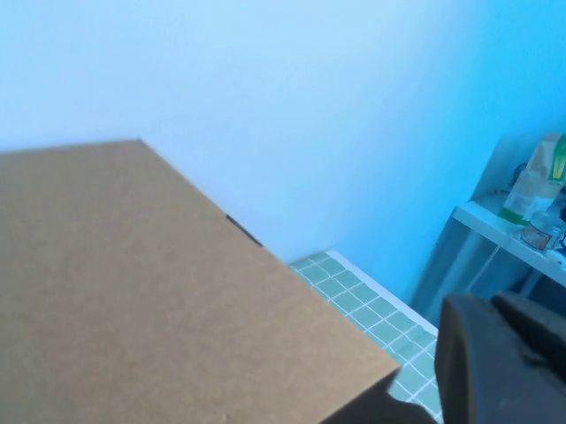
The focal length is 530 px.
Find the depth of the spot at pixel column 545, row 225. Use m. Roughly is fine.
Somewhere near 1.10 m.
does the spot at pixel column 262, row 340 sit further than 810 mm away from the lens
Nope
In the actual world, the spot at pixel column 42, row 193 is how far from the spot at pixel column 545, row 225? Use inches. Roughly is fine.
About 40 in, straight-line.
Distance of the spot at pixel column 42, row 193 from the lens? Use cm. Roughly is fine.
39 cm.
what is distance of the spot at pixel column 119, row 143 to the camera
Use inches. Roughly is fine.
It's 19 in away.
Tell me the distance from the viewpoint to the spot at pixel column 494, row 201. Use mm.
Depth: 1233 mm.
